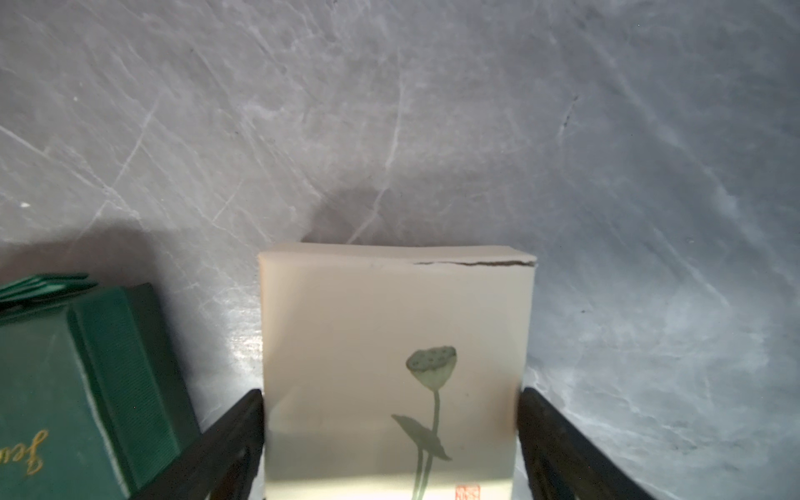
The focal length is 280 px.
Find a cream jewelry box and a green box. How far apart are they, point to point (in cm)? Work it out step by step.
Cream jewelry box: at (389, 312), depth ≈ 8.1 cm
Green box: at (87, 367), depth ≈ 8.8 cm
Difference across the image ≈ 9.7 cm
Depth difference = 8.8 - 8.1 = 0.7 cm
Straight-line distance = √(difference across the image² + depth difference²) = √(9.7² + 0.7²) = 9.7 cm
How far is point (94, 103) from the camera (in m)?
0.112
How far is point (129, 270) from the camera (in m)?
0.120
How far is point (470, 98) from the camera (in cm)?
11.6
